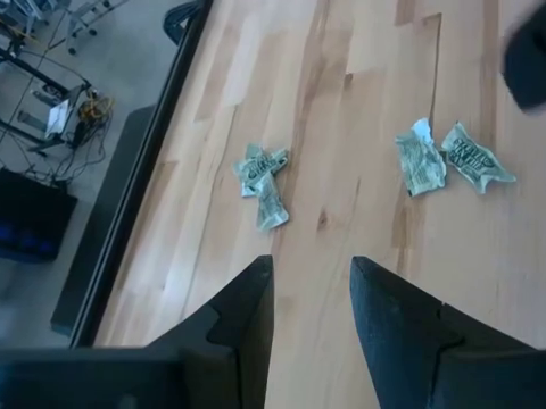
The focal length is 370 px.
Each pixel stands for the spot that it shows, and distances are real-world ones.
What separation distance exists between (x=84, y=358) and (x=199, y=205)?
38.3 centimetres

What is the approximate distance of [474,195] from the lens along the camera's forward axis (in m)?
0.246

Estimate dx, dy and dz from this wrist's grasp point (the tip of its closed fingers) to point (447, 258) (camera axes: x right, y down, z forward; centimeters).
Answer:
(10.3, 1.6, 13.1)

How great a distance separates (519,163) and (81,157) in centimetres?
295.8

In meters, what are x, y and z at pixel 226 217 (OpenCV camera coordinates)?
(-0.047, 0.013, 0.378)

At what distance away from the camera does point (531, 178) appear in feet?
0.753

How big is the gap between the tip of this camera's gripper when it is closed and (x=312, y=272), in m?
0.191

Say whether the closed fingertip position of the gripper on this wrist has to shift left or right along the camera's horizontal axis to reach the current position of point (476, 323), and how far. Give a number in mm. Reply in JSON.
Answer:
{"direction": "right", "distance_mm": 25}

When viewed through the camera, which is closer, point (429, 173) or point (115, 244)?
point (429, 173)

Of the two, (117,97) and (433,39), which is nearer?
(433,39)

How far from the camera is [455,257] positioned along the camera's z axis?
0.238m

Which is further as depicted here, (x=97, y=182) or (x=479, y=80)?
(x=97, y=182)

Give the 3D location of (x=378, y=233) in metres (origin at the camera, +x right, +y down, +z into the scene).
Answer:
(0.079, 0.022, 0.276)

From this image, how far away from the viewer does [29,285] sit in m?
2.412

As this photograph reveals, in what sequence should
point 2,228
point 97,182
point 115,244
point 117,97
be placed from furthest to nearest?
1. point 117,97
2. point 97,182
3. point 2,228
4. point 115,244

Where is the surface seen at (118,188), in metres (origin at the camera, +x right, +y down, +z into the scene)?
(-0.923, -0.099, 2.221)

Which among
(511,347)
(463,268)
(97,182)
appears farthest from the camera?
(97,182)

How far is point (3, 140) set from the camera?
10.886 feet

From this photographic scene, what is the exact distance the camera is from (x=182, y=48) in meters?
0.554

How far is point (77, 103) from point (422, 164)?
3.251 metres

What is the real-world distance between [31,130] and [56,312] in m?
1.757

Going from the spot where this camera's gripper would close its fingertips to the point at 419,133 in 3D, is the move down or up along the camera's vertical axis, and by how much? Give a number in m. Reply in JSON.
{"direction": "up", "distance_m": 0.075}

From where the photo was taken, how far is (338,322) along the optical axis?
267 mm

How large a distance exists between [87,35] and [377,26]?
164.80 inches

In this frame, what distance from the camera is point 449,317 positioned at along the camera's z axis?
68 millimetres

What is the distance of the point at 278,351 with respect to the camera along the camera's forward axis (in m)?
0.286

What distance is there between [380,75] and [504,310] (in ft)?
0.726
